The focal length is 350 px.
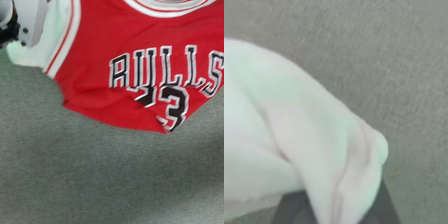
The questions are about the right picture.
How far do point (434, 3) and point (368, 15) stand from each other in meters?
0.061

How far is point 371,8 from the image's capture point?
0.238 meters

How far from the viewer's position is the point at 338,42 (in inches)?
8.62

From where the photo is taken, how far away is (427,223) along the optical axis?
20.1cm

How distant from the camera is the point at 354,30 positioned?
0.744 ft

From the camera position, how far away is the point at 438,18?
25.7 centimetres

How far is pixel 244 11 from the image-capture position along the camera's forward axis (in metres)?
0.205

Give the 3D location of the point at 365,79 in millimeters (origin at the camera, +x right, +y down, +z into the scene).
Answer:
(18, -19, 216)

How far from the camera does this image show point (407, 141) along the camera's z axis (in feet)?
0.694

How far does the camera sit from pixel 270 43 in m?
0.203

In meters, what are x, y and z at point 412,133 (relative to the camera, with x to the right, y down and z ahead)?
(0.045, 0.013, 0.215)

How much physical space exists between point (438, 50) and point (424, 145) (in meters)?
0.072

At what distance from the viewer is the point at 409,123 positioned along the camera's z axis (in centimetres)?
21.6

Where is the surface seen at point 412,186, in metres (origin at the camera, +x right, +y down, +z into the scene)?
(0.042, 0.042, 0.204)
